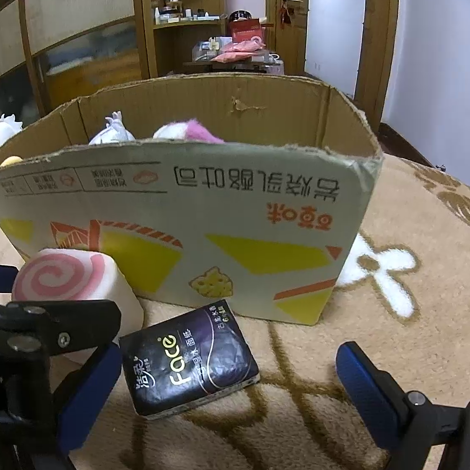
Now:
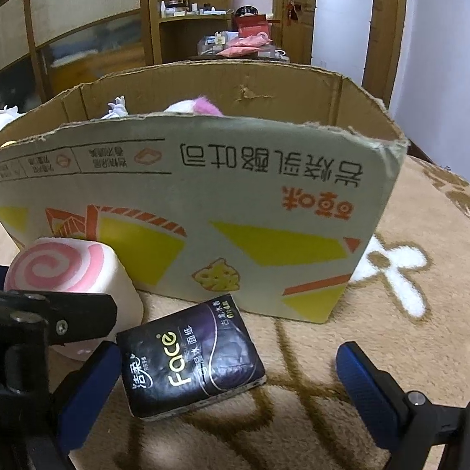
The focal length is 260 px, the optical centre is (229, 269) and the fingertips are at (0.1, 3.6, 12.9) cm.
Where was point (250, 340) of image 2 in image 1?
[244, 342]
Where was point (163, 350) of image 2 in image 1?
[164, 352]
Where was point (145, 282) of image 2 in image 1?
[144, 290]
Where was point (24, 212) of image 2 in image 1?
[29, 225]
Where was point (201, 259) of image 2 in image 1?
[196, 268]
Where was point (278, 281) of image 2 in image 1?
[269, 287]
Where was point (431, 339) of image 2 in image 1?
[419, 338]
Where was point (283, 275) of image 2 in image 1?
[273, 281]
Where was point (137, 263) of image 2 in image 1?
[137, 272]
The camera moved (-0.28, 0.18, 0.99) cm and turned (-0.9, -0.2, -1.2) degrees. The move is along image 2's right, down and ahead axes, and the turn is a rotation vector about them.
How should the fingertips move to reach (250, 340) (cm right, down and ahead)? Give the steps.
Same point in image 1: (244, 342)
Lens distortion: small
Without the rotation = (244, 342) rotated by (0.9, 0.2, 1.2) degrees = (243, 338)
Parallax in x = 243 - 250 = -7 px, too small to triangulate
Depth by eye ≈ 11.4 cm
Right of the camera = (x - centre x) × depth / focal length = (250 - 229) × 11.4 / 260 = 0.9 cm
Down from the camera = (y - centre y) × depth / focal length = (340 - 269) × 11.4 / 260 = 3.1 cm
Offset = (right, down, depth) - fingertips = (0.9, 3.1, 11.4) - (0.1, 3.6, 12.9) = (0.8, -0.5, -1.5) cm
Between the fingers? yes
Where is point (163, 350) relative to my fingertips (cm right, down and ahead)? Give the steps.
Same point in image 1: (164, 352)
Lens distortion: small
Without the rotation = (164, 352) rotated by (0.9, 0.2, 1.2) degrees = (164, 346)
Parallax in y = 346 - 350 = -4 px, too small to triangulate
Depth by eye ≈ 11.1 cm
Right of the camera ≈ -3.0 cm
Down from the camera ≈ 3.7 cm
Offset = (right, down, depth) - fingertips = (-3.0, 3.7, 11.1) - (0.1, 3.6, 12.9) = (-3.1, 0.1, -1.8) cm
Between the fingers? maybe
